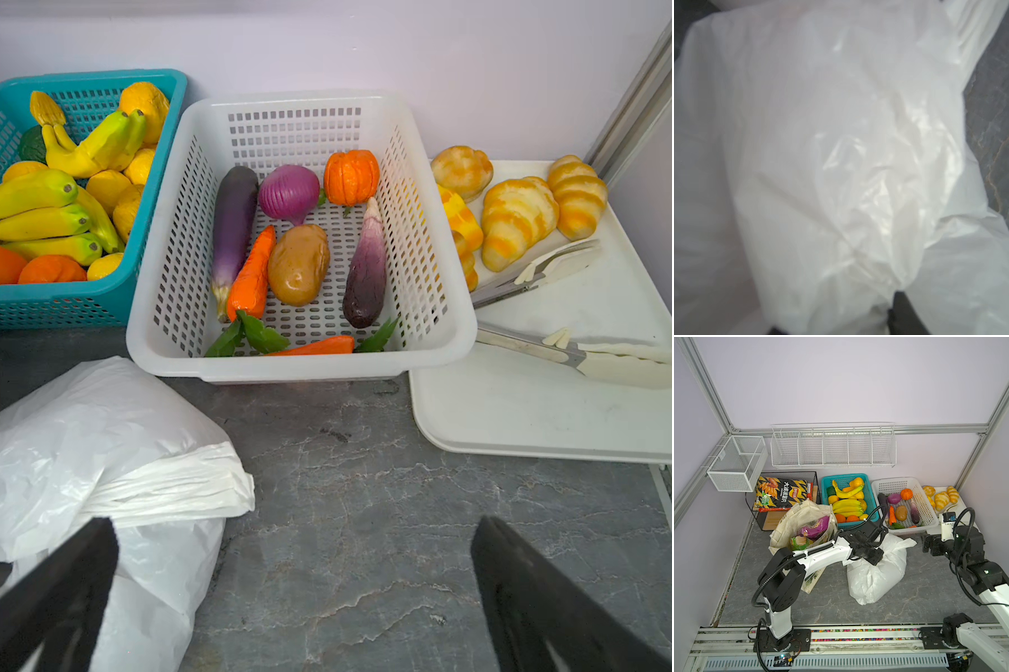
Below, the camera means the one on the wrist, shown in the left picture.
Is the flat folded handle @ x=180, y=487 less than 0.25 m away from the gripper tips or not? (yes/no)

yes

